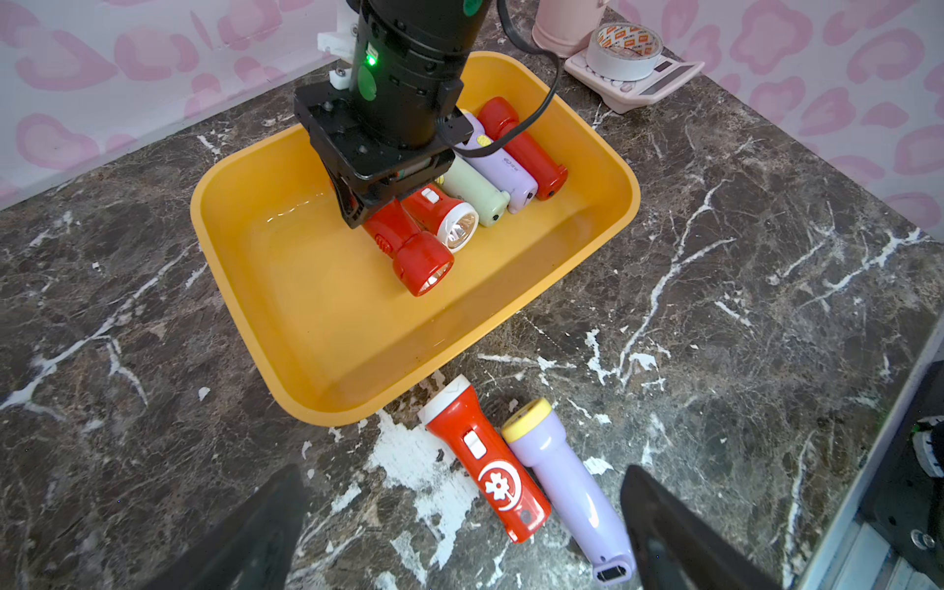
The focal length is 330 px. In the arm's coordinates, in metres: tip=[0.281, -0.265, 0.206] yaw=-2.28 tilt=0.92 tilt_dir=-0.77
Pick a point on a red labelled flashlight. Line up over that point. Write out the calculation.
Red labelled flashlight: pixel (485, 460)
Spot straight below the gripper: (446, 467)
Gap right in the picture: about 0.028 m
Gap up in the picture: about 0.004 m
Picture right, in the arm's axes = (cos(yaw), sin(yaw)) = (cos(-2.28), sin(-2.28)) = (-0.651, -0.759)
Picture up, in the arm's axes = (-sin(yaw), cos(yaw)) = (0.759, -0.651)
Move = gap right * picture right + gap up * picture up = 0.028 * (-0.651, -0.759) + 0.004 * (0.759, -0.651) = (-0.015, -0.024) m
New position = tip + move = (0.281, -0.265) + (-0.015, -0.024) = (0.266, -0.289) m
Length of the move = sqrt((-0.015)^2 + (-0.024)^2) = 0.028 m
Already lined up (within 0.02 m)? 0.028 >= 0.02, so no
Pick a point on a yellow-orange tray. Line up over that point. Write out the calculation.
Yellow-orange tray: pixel (315, 306)
Spot straight below the gripper: (446, 467)
Gap right in the picture: about -0.125 m
Gap up in the picture: about 0.129 m
Picture right, in the arm's axes = (cos(yaw), sin(yaw)) = (cos(-2.28), sin(-2.28)) = (-0.651, -0.759)
Picture up, in the arm's axes = (-sin(yaw), cos(yaw)) = (0.759, -0.651)
Move = gap right * picture right + gap up * picture up = -0.125 * (-0.651, -0.759) + 0.129 * (0.759, -0.651) = (0.179, 0.011) m
New position = tip + move = (0.281, -0.265) + (0.179, 0.011) = (0.460, -0.254) m
Length of the move = sqrt(0.179^2 + 0.011^2) = 0.179 m
Already lined up (within 0.02 m)? 0.179 >= 0.02, so no
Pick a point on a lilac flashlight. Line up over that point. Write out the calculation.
Lilac flashlight: pixel (571, 480)
Spot straight below the gripper: (446, 467)
Gap right in the picture: about 0.093 m
Gap up in the picture: about -0.009 m
Picture right, in the arm's axes = (cos(yaw), sin(yaw)) = (cos(-2.28), sin(-2.28)) = (-0.651, -0.759)
Picture up, in the arm's axes = (-sin(yaw), cos(yaw)) = (0.759, -0.651)
Move = gap right * picture right + gap up * picture up = 0.093 * (-0.651, -0.759) + (-0.009) * (0.759, -0.651) = (-0.067, -0.065) m
New position = tip + move = (0.281, -0.265) + (-0.067, -0.065) = (0.214, -0.330) m
Length of the move = sqrt((-0.067)^2 + (-0.065)^2) = 0.093 m
Already lined up (within 0.02 m)? 0.093 >= 0.02, so no
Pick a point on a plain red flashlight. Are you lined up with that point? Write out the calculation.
Plain red flashlight: pixel (414, 256)
Spot straight below the gripper: (446, 467)
Gap right in the picture: about -0.030 m
Gap up in the picture: about 0.143 m
Picture right, in the arm's axes = (cos(yaw), sin(yaw)) = (cos(-2.28), sin(-2.28)) = (-0.651, -0.759)
Picture up, in the arm's axes = (-sin(yaw), cos(yaw)) = (0.759, -0.651)
Move = gap right * picture right + gap up * picture up = -0.030 * (-0.651, -0.759) + 0.143 * (0.759, -0.651) = (0.128, -0.070) m
New position = tip + move = (0.281, -0.265) + (0.128, -0.070) = (0.409, -0.335) m
Length of the move = sqrt(0.128^2 + (-0.070)^2) = 0.146 m
Lined up (within 0.02 m)? 0.146 >= 0.02, so no
